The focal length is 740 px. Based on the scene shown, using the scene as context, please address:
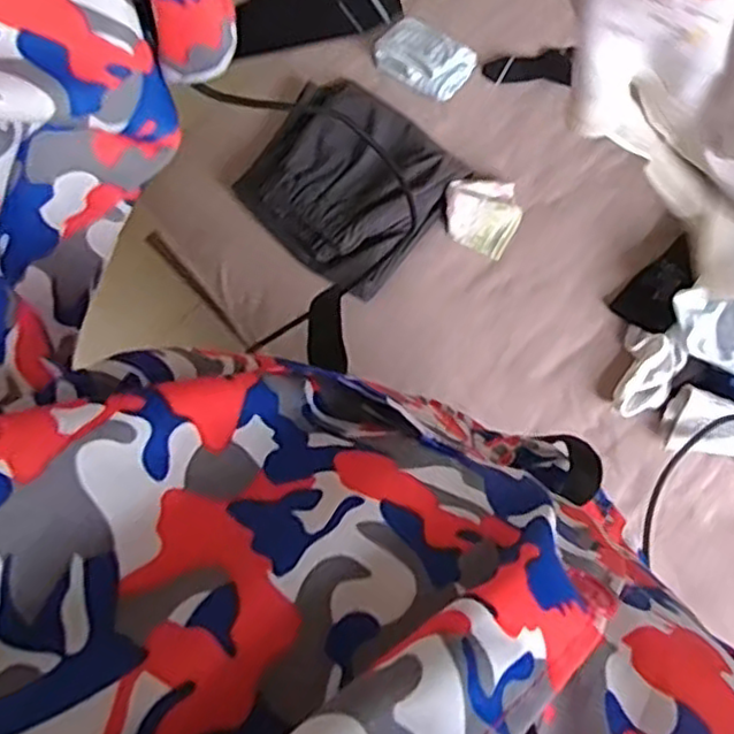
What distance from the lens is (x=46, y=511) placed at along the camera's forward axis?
209 millimetres

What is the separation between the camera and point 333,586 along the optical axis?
0.719 feet

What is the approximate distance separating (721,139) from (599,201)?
578 millimetres

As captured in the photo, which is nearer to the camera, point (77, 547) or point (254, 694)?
point (254, 694)

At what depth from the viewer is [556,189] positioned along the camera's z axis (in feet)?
2.959

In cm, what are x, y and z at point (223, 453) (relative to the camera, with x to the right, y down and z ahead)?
(-4.3, 2.5, 25.2)

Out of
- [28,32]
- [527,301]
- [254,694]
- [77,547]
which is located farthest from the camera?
[527,301]

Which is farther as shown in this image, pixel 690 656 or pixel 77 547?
pixel 690 656

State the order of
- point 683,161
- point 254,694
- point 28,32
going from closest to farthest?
1. point 254,694
2. point 28,32
3. point 683,161

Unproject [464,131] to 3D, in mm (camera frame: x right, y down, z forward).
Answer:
(130, -317, 938)

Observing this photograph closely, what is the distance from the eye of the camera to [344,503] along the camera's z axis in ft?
0.782

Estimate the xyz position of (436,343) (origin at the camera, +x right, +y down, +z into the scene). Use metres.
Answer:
(0.087, -0.033, 0.884)

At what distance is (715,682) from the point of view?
24.5 cm

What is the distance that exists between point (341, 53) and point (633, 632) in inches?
34.46

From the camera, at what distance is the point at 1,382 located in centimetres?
25.1

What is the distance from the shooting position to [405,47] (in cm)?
92.1

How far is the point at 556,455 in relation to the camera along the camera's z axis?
518 mm

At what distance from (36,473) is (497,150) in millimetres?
825

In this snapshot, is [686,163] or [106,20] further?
[686,163]

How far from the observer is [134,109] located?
27.0 cm

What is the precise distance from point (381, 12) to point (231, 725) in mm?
221

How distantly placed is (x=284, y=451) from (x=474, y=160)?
29.62 inches

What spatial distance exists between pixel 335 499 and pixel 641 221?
748 millimetres
